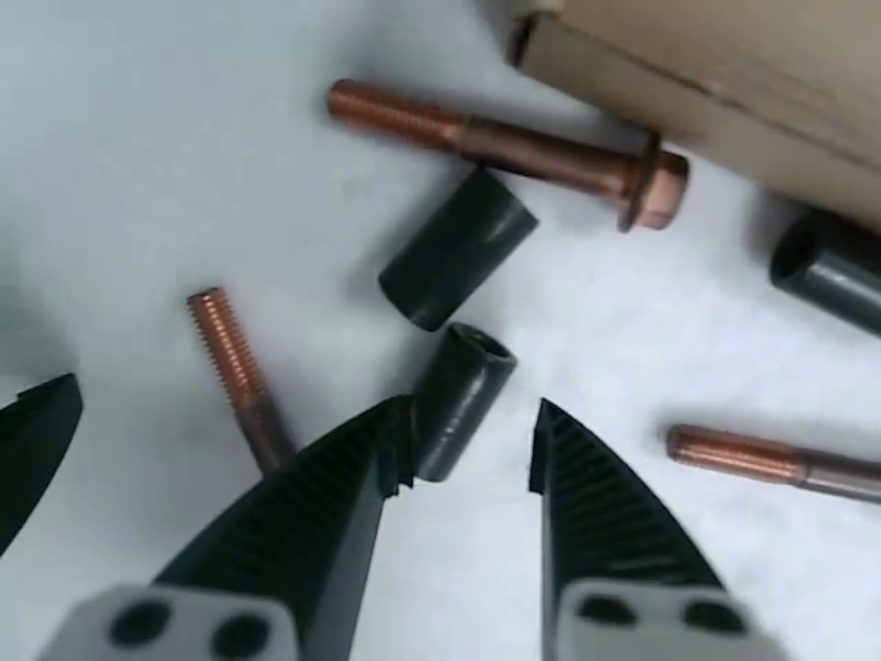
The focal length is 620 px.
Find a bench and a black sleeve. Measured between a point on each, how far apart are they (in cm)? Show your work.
Bench: at (165, 165), depth ~ 14.4 cm
Black sleeve: at (463, 391), depth ~ 13.7 cm
Gap across the image ~ 8.6 cm
Depth gap = 14.4 - 13.7 = 0.7 cm
Straight-line distance = sqrt(gap across the image**2 + depth gap**2) = sqrt(8.6**2 + 0.7**2) = 8.6 cm
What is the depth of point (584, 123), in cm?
13.5
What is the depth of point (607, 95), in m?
0.119
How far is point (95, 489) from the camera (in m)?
0.168
